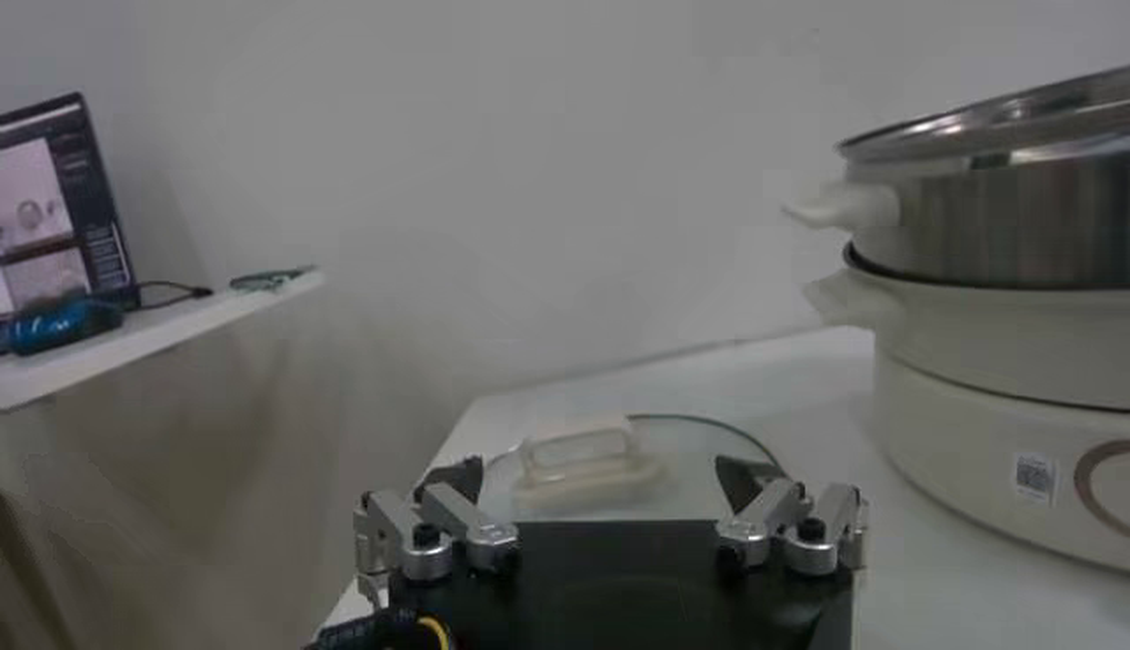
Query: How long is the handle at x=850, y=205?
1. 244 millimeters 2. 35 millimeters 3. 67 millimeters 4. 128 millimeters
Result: 3
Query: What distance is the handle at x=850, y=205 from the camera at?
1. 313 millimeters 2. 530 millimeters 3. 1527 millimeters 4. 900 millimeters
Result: 1
